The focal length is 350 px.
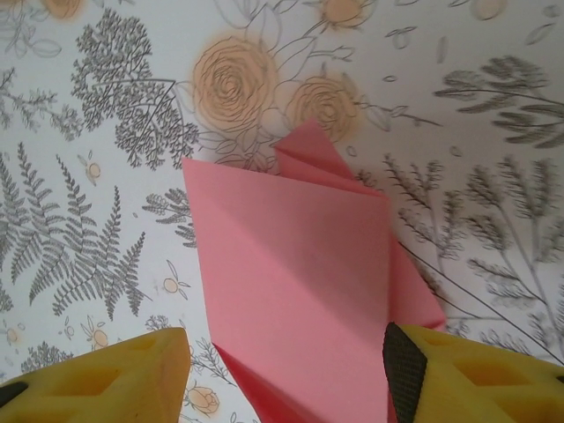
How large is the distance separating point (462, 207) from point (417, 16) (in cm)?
7.1

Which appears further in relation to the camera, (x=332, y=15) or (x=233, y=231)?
(x=233, y=231)

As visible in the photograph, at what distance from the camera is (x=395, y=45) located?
0.125 meters

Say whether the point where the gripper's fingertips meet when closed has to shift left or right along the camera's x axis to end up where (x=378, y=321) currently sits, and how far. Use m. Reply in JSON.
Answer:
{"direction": "right", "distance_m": 0.037}

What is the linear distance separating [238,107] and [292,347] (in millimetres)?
110

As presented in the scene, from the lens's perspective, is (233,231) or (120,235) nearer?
(233,231)

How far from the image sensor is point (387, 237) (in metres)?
0.131

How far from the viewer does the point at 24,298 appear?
0.221m

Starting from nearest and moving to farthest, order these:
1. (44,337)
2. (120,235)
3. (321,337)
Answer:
(321,337), (120,235), (44,337)

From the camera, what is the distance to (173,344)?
0.081 meters

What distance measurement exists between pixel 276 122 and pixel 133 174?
8.1 cm

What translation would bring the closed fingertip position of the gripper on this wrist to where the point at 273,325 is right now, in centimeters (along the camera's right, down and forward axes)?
(-0.6, 1.6, 6.3)

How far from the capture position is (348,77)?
132mm

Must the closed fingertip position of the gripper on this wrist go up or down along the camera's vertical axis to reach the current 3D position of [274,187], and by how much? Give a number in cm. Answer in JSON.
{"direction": "up", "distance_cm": 4.5}

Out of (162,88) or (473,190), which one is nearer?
(473,190)

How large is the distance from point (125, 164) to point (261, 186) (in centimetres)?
8.0

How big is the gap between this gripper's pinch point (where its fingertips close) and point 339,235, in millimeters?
55

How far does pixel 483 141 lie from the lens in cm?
12.1

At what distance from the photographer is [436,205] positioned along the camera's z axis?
0.425 feet

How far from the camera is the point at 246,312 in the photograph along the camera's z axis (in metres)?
0.161

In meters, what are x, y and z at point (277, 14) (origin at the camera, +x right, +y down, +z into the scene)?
(-0.003, -0.079, 0.137)

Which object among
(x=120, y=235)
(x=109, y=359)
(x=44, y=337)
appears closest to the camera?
(x=109, y=359)

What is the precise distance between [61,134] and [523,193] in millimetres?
219

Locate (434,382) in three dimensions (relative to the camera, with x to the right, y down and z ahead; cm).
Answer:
(2.9, 3.3, 6.6)

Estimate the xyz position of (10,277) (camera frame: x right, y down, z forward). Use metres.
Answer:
(-0.179, 0.043, 0.222)

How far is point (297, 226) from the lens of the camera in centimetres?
14.1

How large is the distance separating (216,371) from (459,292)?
0.409 ft
